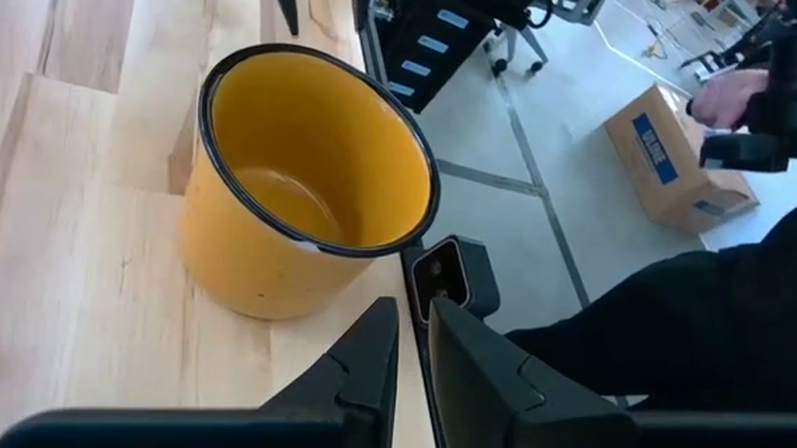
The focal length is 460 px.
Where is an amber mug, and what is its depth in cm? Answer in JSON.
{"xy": [312, 193], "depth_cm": 27.9}
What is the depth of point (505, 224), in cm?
194.6
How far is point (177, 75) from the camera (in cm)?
29.7
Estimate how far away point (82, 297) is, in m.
0.206
